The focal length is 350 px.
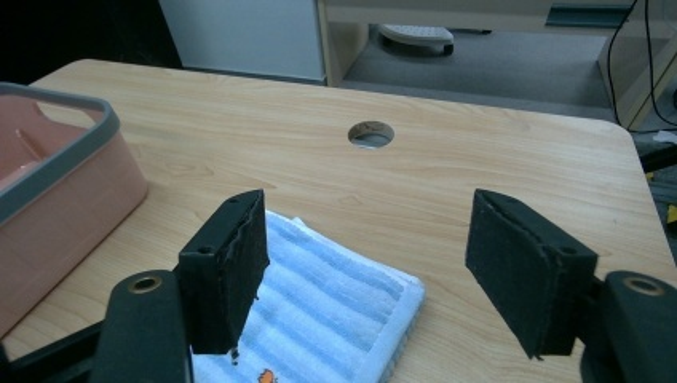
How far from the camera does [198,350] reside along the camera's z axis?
0.071m

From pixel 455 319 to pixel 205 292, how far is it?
7.80 inches

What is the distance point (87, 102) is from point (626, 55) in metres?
1.663

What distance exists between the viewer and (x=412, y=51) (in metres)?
1.775

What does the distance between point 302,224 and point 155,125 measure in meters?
0.271

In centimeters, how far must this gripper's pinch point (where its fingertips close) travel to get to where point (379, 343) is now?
11.9

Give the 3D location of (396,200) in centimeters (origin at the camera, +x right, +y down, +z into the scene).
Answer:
(5.1, 0.8, 30.3)

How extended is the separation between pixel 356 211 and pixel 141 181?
20.2 cm

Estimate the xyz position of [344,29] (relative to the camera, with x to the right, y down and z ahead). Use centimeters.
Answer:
(2.8, -72.6, 155.2)

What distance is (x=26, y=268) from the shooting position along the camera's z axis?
0.241 m

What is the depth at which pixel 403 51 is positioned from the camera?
1786 millimetres

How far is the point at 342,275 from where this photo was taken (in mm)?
237

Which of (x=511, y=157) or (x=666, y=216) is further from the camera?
(x=666, y=216)

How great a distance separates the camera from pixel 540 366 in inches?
7.93

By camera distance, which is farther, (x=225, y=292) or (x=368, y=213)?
(x=368, y=213)

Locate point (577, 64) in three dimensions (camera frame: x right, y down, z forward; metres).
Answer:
(1.086, -0.575, 1.563)

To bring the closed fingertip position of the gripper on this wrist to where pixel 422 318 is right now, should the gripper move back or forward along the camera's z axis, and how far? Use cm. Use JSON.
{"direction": "forward", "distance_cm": 11.5}

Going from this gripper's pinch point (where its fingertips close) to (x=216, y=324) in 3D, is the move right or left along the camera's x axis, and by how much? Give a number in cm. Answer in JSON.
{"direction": "left", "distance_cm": 3.3}

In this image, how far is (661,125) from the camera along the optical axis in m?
1.250

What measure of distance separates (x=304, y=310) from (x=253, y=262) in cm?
15.1

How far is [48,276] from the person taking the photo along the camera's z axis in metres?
0.259

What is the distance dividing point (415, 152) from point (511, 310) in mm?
276

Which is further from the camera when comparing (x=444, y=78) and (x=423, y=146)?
(x=444, y=78)

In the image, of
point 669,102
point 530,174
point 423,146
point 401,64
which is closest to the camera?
point 530,174

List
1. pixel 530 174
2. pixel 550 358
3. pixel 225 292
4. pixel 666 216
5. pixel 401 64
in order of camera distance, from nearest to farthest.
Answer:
pixel 225 292 < pixel 550 358 < pixel 530 174 < pixel 666 216 < pixel 401 64

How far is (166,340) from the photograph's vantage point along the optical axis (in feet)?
0.168

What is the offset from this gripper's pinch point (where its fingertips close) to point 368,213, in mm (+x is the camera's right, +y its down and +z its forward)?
(17, 12, 182)
